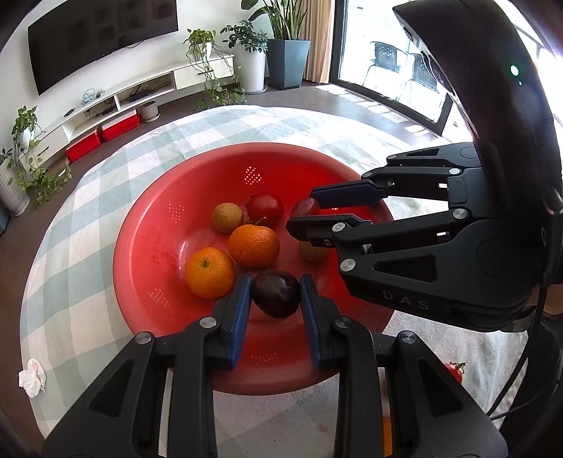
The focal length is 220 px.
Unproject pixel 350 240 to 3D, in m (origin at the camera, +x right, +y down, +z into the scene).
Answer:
(0.036, 0.007, 0.098)

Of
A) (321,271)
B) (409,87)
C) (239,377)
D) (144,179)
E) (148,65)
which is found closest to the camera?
(239,377)

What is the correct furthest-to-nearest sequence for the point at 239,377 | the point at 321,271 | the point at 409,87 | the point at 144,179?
the point at 409,87, the point at 144,179, the point at 321,271, the point at 239,377

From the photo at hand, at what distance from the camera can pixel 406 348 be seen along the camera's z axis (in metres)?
0.058

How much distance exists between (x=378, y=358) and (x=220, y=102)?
183.7 cm

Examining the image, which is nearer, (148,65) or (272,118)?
(272,118)

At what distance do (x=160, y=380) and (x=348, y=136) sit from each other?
0.373 m

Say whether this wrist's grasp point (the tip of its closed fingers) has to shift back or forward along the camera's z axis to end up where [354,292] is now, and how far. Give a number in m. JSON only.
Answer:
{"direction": "back", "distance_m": 0.044}

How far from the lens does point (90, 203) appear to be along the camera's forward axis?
22.6 cm

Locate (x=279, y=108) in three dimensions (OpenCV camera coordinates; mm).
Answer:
(9, -236, 394)

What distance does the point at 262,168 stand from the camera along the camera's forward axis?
20.1cm

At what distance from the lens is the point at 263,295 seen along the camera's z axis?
108 mm

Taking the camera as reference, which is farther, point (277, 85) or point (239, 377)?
point (277, 85)

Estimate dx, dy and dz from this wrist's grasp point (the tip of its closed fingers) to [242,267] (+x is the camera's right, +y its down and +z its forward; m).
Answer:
(-0.023, -0.003, 0.029)

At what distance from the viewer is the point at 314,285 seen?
106 millimetres

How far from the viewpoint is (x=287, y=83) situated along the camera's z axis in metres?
1.833

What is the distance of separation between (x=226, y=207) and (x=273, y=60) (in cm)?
214.6

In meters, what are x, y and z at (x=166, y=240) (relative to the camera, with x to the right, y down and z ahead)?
(-0.089, 0.012, 0.164)

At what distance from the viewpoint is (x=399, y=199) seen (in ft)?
0.755

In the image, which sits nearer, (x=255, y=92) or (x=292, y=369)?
(x=292, y=369)

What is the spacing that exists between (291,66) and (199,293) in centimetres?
221.6

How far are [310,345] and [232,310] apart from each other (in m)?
0.036

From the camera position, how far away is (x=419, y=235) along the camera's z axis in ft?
0.254

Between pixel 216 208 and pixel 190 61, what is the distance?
177.5 centimetres

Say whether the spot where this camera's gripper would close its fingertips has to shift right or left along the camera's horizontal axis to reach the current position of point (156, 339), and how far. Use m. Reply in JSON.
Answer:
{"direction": "left", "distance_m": 0.047}

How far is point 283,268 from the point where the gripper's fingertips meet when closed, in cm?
4.5

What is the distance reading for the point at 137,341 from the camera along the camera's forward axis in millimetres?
61
